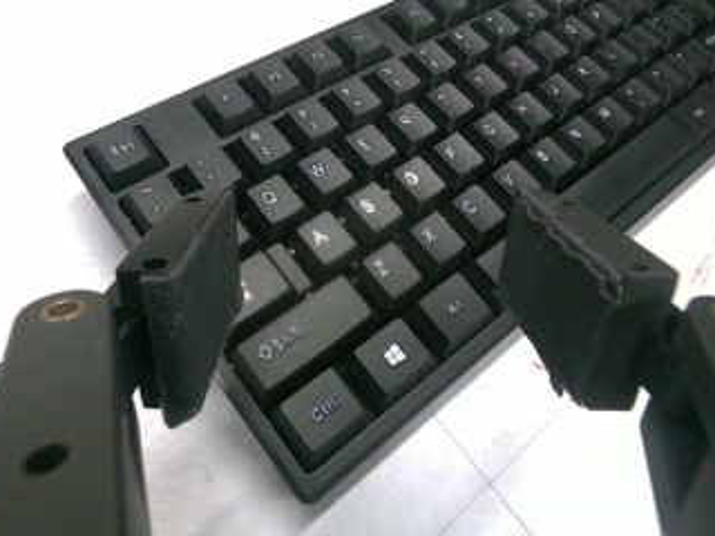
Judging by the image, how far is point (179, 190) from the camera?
0.145m

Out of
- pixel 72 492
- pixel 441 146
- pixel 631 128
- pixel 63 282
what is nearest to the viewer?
pixel 72 492

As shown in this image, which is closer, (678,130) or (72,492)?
(72,492)

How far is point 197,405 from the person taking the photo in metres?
0.086

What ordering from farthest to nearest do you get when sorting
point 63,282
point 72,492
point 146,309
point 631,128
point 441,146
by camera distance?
point 631,128 > point 441,146 > point 63,282 > point 146,309 > point 72,492

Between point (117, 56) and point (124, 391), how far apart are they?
0.170m

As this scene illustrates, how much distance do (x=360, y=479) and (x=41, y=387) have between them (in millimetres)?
93

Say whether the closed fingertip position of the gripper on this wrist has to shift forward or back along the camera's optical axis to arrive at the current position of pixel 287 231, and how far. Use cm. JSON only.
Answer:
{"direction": "forward", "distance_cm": 3.7}

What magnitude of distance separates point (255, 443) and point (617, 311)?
97 mm

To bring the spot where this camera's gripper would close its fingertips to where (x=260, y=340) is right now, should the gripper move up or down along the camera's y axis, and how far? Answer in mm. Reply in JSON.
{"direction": "down", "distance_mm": 24}

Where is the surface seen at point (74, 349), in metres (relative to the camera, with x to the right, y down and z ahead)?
(-0.039, 0.011, 0.066)

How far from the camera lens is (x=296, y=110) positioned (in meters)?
0.160

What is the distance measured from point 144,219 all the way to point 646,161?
0.174m

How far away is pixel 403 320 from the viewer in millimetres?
139

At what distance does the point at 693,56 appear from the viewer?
0.209m

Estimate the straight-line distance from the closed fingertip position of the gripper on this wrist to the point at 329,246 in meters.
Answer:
0.034

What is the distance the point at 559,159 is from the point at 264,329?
0.385 feet

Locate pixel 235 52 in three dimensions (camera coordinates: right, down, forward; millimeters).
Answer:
(-50, -89, 197)

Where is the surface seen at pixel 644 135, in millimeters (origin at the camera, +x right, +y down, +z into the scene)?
(108, -50, 185)

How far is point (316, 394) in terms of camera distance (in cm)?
12.3

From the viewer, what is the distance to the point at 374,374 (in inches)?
5.02

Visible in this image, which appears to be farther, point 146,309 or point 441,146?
point 441,146

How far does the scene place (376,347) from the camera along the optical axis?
13.1cm

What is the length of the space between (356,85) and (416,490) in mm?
131

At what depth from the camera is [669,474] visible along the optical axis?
6.7 centimetres

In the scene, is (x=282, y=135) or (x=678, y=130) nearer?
(x=282, y=135)

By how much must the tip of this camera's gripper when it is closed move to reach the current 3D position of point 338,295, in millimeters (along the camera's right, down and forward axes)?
(-6, 12, 28)
